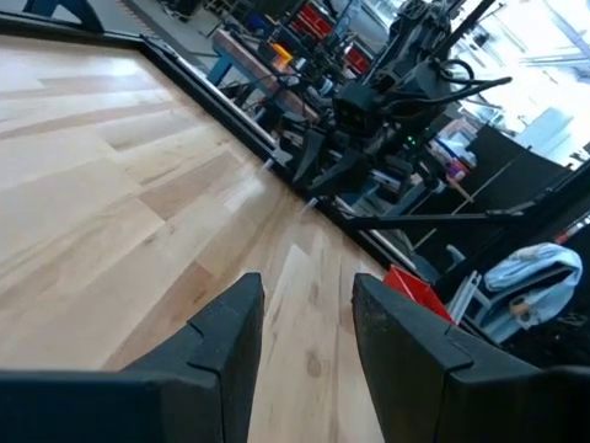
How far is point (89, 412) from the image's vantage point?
3.4 cm

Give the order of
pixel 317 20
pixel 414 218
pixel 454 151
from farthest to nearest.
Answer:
pixel 454 151 > pixel 317 20 > pixel 414 218

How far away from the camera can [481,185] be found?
367.5 cm

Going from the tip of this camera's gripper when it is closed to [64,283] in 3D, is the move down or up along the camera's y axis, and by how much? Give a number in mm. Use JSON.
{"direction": "down", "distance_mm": 21}

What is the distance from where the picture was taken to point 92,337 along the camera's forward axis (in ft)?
0.785

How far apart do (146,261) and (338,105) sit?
0.298m

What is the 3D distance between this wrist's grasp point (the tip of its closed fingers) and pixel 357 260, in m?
0.595

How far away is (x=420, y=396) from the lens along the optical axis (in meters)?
0.068

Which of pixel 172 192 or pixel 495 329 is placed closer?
pixel 172 192

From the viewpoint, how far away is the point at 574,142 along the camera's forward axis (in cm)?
424.6

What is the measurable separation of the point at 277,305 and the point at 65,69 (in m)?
0.370

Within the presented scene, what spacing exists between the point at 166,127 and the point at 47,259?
324 mm

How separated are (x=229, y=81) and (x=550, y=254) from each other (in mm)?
1880

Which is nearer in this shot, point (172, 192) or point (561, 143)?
point (172, 192)

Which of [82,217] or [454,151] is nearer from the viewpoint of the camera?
[82,217]

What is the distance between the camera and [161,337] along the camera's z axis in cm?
27.8

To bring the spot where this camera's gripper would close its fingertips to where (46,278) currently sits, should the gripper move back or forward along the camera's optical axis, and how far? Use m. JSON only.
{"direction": "forward", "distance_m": 0.136}

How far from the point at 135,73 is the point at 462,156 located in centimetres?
387.6

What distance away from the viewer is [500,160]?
3.730 m

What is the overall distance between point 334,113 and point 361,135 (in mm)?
46

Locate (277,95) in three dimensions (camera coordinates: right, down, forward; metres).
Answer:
(-0.083, -0.568, 1.798)

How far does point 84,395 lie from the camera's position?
1.31 inches

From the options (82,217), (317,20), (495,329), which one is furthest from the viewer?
(317,20)

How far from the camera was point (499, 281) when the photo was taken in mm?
2199

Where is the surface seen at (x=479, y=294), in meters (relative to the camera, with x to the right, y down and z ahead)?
(1.007, 0.400, 2.214)

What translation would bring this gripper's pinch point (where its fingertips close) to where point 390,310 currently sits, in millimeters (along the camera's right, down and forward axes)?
(15, -2, -29)

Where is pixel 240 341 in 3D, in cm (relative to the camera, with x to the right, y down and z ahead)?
(-1.0, 2.1, 6.9)
